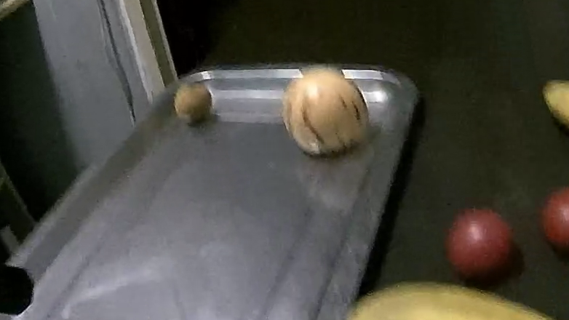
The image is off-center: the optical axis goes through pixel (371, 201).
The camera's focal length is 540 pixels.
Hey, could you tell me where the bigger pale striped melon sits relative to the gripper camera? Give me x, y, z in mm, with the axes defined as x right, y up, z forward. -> -25, 47, 331
